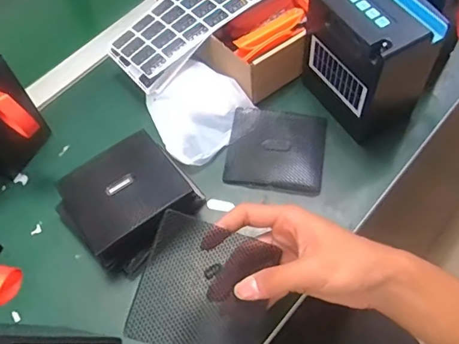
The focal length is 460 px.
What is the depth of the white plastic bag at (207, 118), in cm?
53.6
